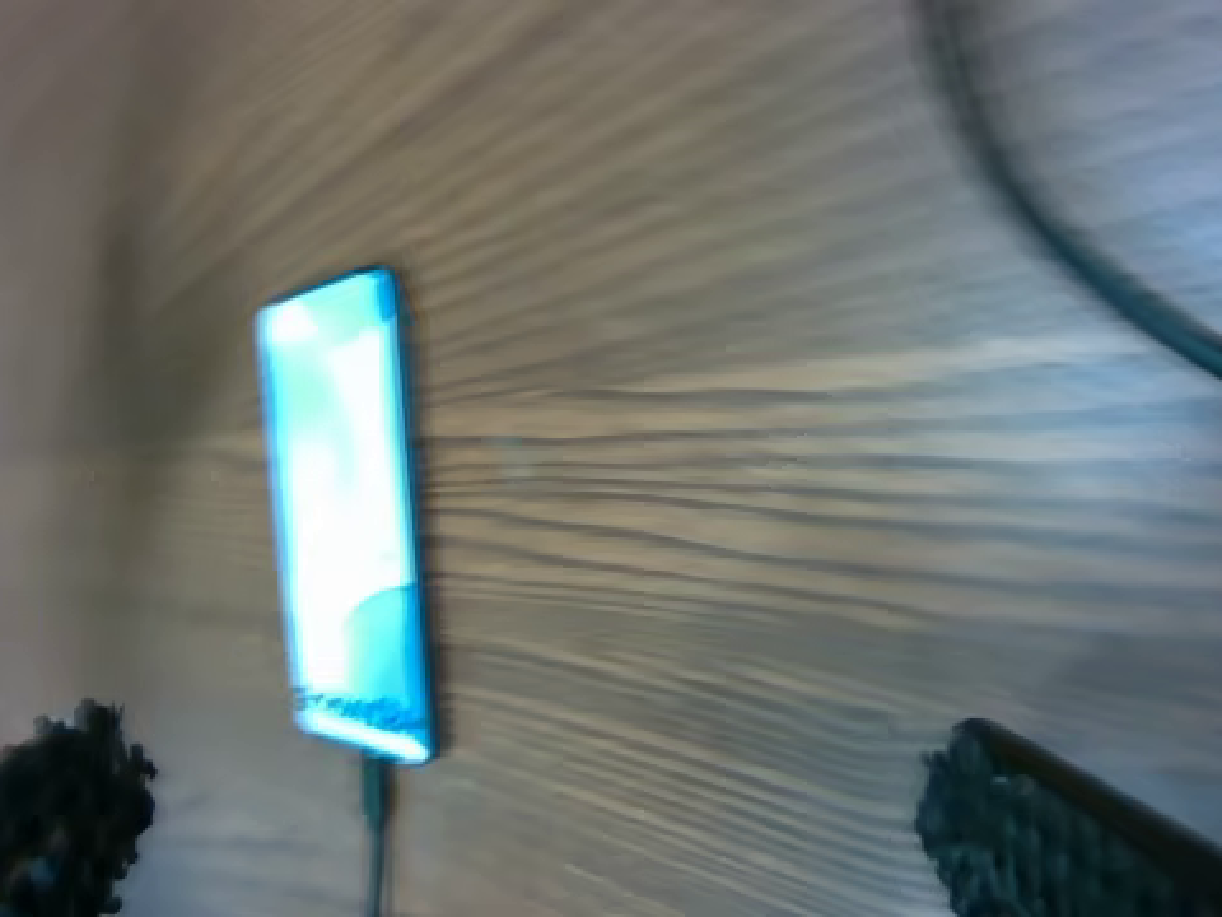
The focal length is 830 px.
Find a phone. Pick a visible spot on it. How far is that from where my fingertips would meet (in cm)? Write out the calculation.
Where the fingertips would meet: pixel (553, 757), depth ≈ 9.5 cm
Phone: pixel (334, 365), depth ≈ 27.6 cm
Ahead = object depth - fingertip depth = 27.6 - 9.5 = 18.1 cm
Right of the fingertips ≈ -7.3 cm
Down from the fingertips ≈ -6.4 cm
Straight-line distance = √(ahead² + right² + down²) = √(18.1² + (-7.3)² + (-6.4)²) = 20.5 cm
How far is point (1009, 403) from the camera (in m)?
0.150
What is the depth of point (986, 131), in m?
0.150
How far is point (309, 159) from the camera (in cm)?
29.4
